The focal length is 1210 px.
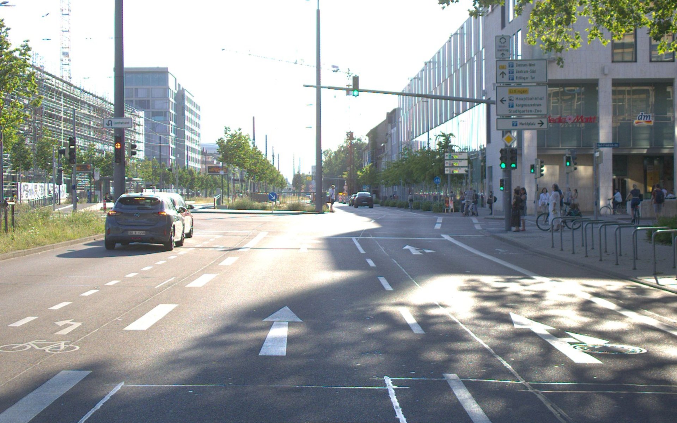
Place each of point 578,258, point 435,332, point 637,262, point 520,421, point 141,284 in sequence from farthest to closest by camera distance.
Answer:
point 578,258
point 637,262
point 141,284
point 435,332
point 520,421

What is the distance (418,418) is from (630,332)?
21.8 feet

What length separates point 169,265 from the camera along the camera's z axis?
82.3ft

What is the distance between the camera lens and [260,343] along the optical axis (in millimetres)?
12372

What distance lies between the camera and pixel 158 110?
158 ft

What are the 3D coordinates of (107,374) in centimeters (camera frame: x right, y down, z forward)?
(-194, 141, 1029)

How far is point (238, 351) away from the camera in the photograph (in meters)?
11.7

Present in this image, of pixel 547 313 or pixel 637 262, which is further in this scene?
pixel 637 262

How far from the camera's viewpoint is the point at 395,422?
27.5 feet

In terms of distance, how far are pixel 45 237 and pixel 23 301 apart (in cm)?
1414

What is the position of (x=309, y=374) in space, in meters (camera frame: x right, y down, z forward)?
(-0.23, 1.43, 10.41)

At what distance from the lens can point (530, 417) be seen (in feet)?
27.9

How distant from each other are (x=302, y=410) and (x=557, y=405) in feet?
6.45

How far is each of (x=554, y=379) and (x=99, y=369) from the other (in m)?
3.93

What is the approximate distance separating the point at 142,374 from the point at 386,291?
9326mm

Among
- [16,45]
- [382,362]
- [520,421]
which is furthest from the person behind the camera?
[16,45]

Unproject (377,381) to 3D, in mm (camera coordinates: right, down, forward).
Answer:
(341, 1439, 10056)

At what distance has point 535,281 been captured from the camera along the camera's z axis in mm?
22718

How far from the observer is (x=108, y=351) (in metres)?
11.6

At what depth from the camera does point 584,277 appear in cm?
2390

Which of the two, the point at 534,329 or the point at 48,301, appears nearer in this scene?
the point at 534,329

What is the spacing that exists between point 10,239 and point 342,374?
20335 millimetres
